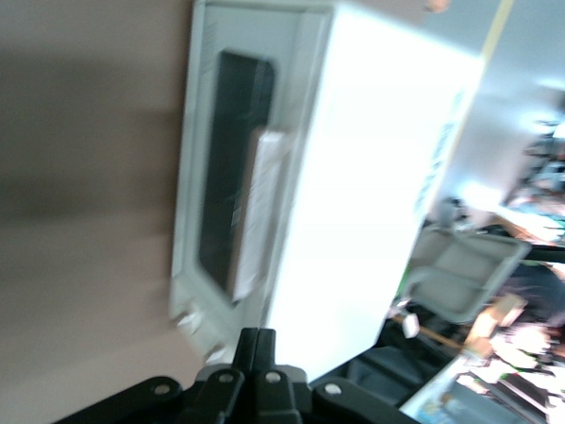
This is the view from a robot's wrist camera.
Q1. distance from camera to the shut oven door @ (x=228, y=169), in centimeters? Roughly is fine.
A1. Roughly 40 cm from the viewpoint.

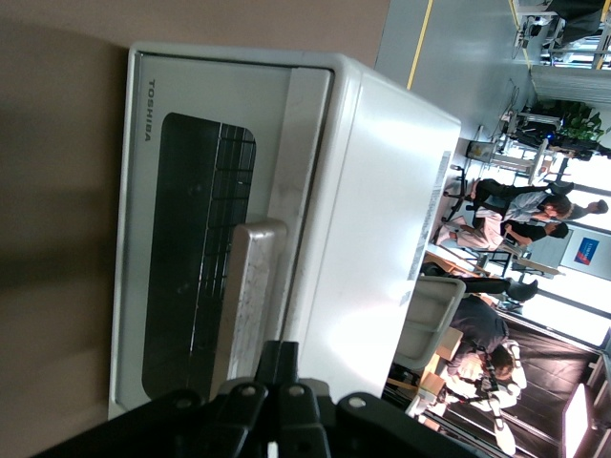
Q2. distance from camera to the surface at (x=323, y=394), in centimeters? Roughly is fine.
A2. Roughly 11 cm from the viewpoint.

